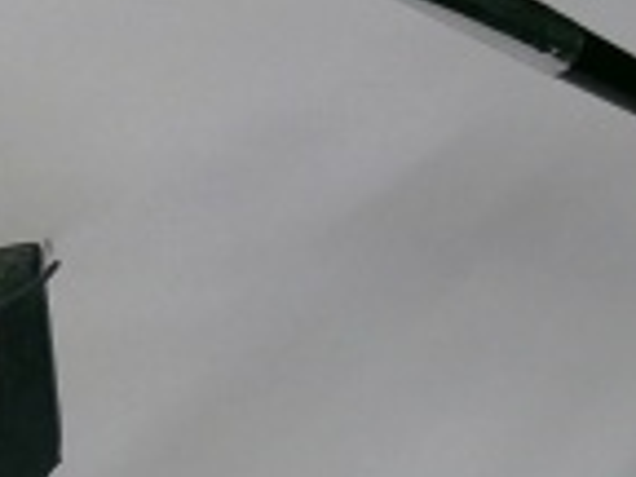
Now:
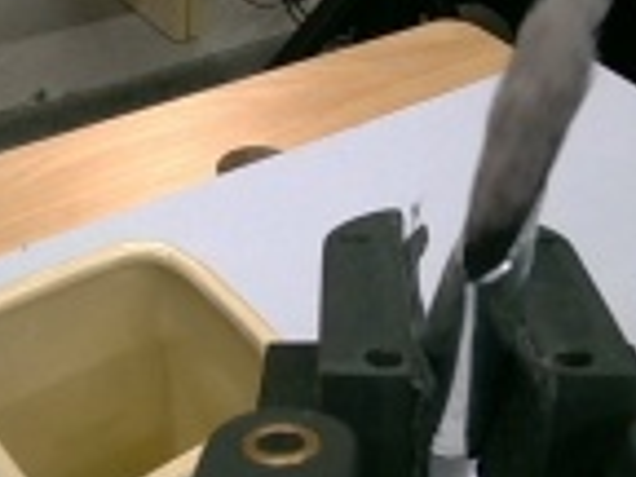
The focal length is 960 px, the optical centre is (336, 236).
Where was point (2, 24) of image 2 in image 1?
out of view
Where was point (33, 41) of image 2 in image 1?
out of view
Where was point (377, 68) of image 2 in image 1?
out of view
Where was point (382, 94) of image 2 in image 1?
out of view
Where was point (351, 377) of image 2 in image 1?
on the gripper
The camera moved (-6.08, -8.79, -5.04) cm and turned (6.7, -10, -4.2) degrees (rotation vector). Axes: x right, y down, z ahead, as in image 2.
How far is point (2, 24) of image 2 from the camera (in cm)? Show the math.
In image 1: out of view, so can't triangulate
Depth ≈ 178.9 cm
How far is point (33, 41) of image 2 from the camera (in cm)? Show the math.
In image 1: out of view, so can't triangulate
Depth ≈ 174.9 cm
